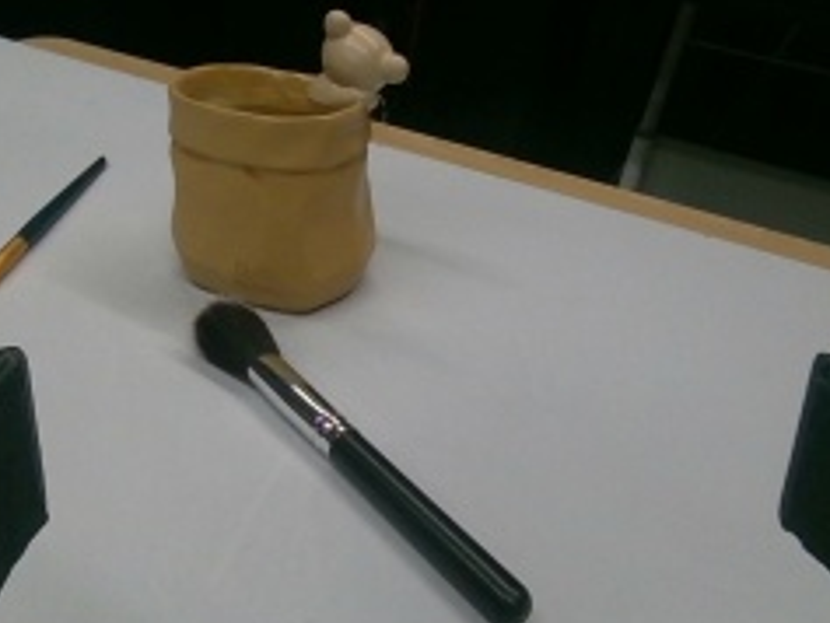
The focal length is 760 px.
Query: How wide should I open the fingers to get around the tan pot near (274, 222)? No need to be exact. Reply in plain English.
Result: I'd say 0.07 meters.
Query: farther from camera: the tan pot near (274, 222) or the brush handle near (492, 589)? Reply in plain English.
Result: My answer is the tan pot.
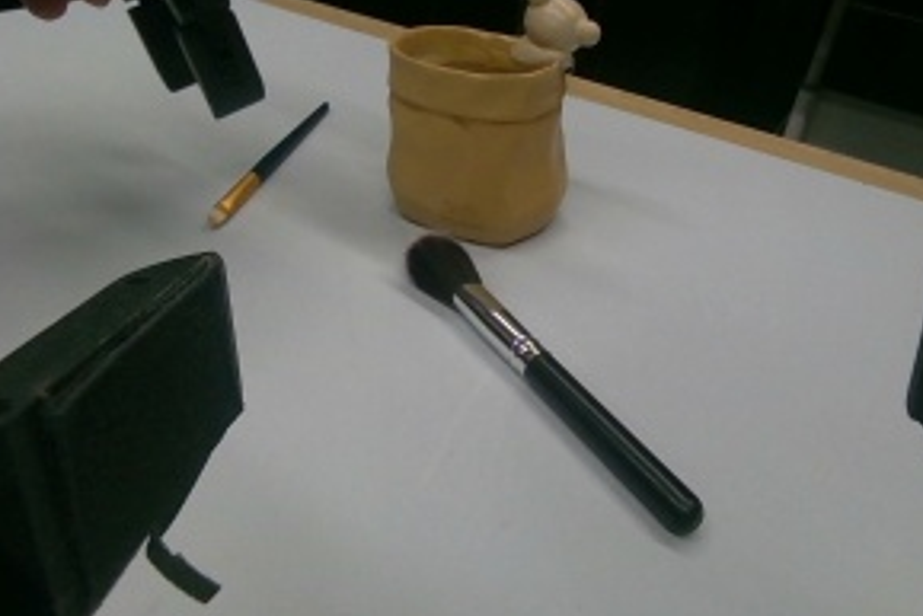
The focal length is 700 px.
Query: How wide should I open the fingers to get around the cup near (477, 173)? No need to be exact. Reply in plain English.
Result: I'd say 0.07 meters.
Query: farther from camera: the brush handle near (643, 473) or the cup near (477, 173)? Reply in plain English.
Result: My answer is the cup.
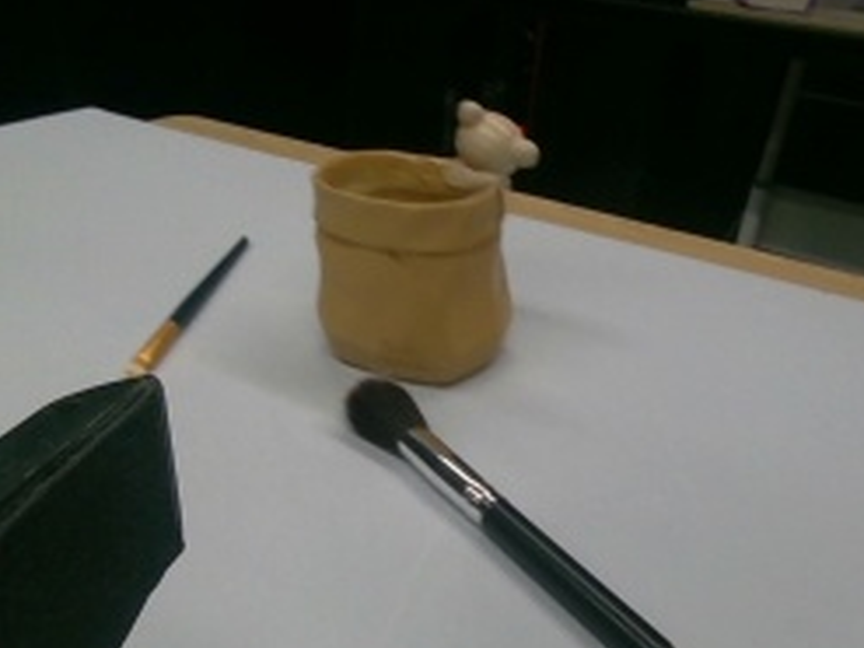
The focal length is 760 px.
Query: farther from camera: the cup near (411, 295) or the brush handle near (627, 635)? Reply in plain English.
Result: My answer is the cup.
